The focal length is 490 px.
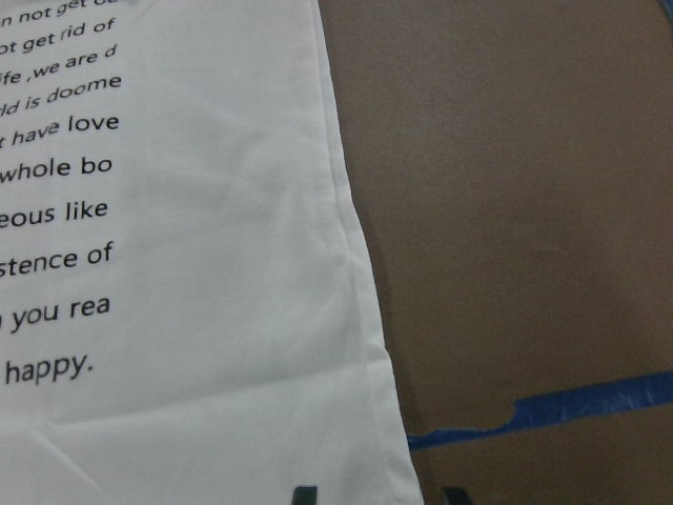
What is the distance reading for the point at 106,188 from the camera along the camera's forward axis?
0.216 m

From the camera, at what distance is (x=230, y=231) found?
7.91 inches

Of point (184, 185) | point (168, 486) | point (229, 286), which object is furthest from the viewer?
point (184, 185)

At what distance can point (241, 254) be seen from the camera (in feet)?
0.644

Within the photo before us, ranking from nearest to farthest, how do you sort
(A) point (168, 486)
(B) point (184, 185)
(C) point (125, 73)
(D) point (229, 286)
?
1. (A) point (168, 486)
2. (D) point (229, 286)
3. (B) point (184, 185)
4. (C) point (125, 73)

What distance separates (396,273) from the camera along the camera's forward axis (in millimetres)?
189

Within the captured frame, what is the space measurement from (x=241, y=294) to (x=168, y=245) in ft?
0.130

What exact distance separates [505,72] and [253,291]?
0.488 ft

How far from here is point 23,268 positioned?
0.203 meters

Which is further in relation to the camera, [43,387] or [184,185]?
[184,185]

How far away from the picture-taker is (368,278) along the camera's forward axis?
0.611 ft

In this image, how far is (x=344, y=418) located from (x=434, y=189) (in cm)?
9.7

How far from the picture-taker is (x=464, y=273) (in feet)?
0.609

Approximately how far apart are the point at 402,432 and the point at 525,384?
0.150 ft

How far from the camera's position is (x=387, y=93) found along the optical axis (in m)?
0.223

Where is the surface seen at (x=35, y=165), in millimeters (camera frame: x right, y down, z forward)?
(-139, -39, 222)

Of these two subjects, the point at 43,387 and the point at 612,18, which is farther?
the point at 612,18

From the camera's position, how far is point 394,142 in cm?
21.2

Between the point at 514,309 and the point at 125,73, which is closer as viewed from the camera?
the point at 514,309

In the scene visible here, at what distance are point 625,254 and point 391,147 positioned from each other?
0.329 feet

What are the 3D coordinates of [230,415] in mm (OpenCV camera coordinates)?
(-38, 58, 172)

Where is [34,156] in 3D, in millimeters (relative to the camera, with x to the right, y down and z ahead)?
(-141, -44, 225)

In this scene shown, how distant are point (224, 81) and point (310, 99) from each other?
0.044 meters
